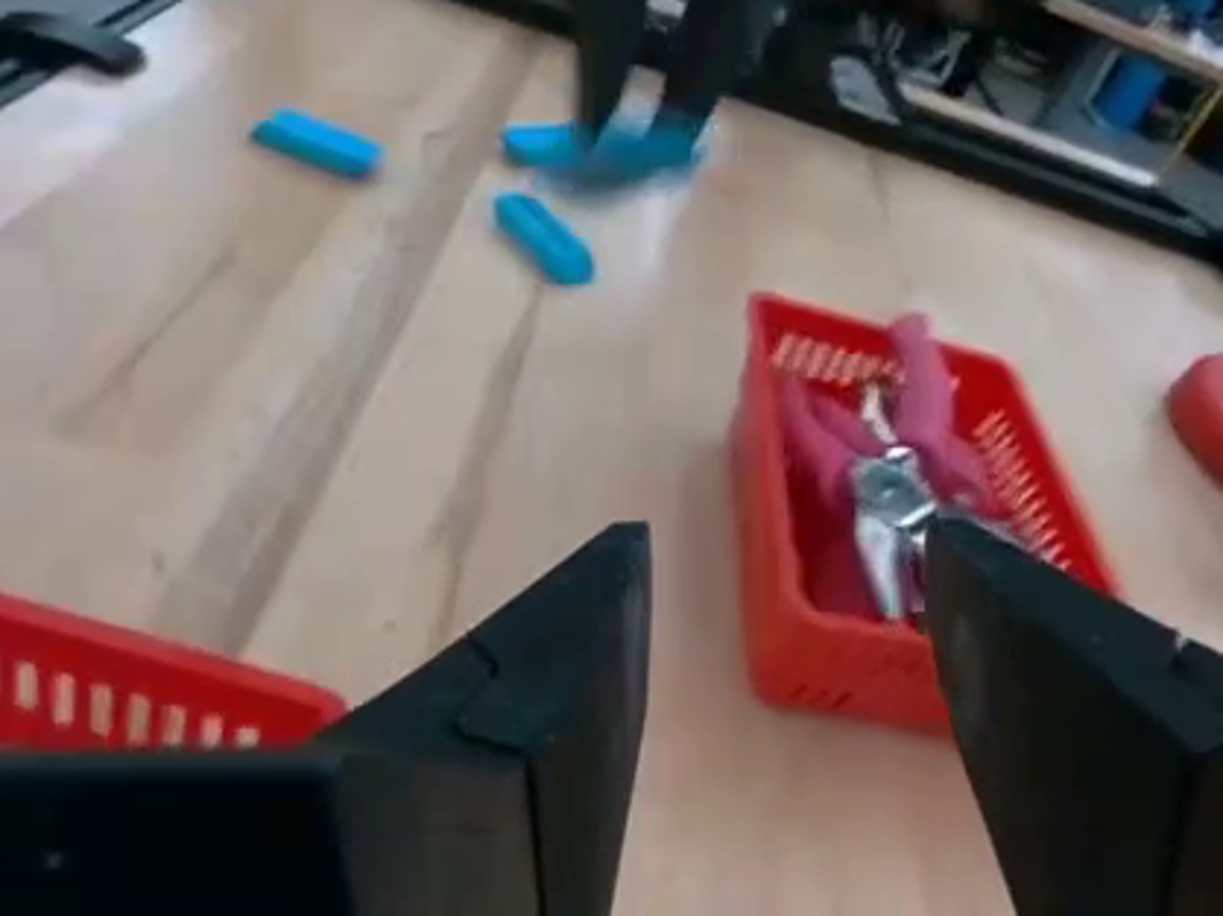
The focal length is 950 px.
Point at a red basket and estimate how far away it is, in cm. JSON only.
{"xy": [838, 662], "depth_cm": 25.2}
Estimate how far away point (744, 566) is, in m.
0.312
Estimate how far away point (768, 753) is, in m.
0.269
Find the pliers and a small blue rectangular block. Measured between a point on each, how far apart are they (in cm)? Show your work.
Pliers: at (896, 466), depth: about 28.5 cm
Small blue rectangular block: at (291, 130), depth: about 42.2 cm
Difference in the image plane: about 27.9 cm
Depth difference = 42.2 - 28.5 = 13.7 cm
Total distance = sqrt(difference in the image plane^2 + depth difference^2) = sqrt(27.9^2 + 13.7^2) = 31.1 cm
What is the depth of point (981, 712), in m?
0.089
